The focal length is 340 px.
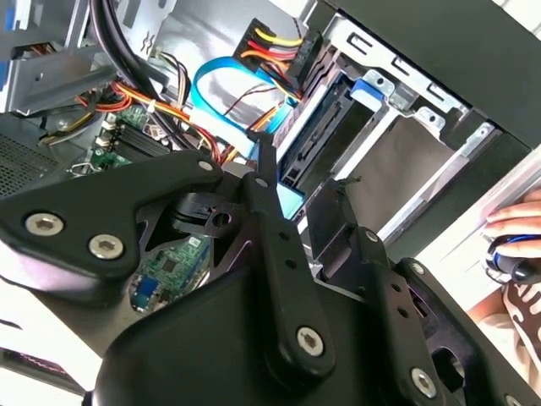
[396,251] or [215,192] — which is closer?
[215,192]

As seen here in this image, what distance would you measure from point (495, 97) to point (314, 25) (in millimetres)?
92

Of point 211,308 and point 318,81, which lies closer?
point 211,308

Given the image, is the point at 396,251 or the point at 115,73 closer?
the point at 396,251

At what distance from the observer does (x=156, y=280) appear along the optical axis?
1.471 feet

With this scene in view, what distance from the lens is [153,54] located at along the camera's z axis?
0.284 metres

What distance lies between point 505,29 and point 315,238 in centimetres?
12.1

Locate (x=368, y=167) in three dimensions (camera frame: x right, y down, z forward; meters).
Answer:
(0.097, -0.033, 0.326)

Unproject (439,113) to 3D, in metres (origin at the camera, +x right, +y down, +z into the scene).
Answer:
(0.090, -0.046, 0.175)

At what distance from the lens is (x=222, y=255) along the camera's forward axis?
11.0 cm

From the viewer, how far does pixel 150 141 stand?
34.1cm

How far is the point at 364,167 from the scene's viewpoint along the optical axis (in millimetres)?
334

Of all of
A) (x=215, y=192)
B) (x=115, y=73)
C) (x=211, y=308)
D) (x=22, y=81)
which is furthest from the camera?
(x=115, y=73)

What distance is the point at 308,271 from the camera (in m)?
0.082

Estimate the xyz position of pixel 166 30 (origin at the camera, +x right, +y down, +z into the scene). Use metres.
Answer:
(-0.096, -0.159, 0.310)

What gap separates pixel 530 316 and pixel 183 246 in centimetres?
51.8

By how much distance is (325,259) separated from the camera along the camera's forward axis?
0.130m

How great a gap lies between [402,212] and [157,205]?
153 mm

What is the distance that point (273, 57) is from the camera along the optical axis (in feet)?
0.534

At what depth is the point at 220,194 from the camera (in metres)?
0.113

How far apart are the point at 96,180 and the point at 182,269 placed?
37.5cm

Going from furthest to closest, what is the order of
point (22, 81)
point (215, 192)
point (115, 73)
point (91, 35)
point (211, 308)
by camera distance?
point (115, 73)
point (91, 35)
point (22, 81)
point (215, 192)
point (211, 308)
